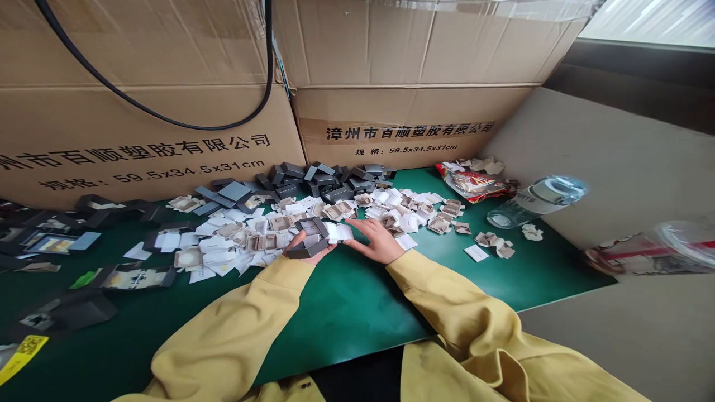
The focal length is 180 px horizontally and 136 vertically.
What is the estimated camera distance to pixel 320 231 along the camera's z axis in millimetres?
309

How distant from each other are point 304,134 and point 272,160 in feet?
0.391

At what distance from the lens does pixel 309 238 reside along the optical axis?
0.315 metres

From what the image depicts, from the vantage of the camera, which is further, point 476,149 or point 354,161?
point 476,149

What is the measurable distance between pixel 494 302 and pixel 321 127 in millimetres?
549

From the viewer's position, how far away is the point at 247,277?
0.351 meters

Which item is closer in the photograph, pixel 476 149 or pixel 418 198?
pixel 418 198

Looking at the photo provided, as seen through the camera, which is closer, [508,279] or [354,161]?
[508,279]

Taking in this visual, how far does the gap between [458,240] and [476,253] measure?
1.96 inches

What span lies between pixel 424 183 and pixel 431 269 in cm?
41.7

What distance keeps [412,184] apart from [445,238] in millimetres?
290

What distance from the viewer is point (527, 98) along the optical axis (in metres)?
0.452

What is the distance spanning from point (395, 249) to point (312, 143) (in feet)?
1.252

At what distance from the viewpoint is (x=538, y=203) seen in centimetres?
36.2

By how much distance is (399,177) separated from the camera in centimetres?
69.1

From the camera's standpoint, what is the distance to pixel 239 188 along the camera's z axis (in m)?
0.420

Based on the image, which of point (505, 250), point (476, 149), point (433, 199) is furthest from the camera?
point (476, 149)

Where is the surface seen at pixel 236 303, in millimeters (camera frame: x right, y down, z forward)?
(-181, 204, 269)

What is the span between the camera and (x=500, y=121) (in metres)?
0.504

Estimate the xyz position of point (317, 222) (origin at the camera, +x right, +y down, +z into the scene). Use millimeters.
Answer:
(-68, 46, 308)

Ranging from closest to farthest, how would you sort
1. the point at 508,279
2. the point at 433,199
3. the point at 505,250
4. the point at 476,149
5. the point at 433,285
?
the point at 433,285 → the point at 508,279 → the point at 505,250 → the point at 433,199 → the point at 476,149

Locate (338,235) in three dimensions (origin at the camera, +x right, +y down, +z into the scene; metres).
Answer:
(-0.036, 0.085, 0.346)

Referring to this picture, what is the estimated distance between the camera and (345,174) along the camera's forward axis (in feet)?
1.670
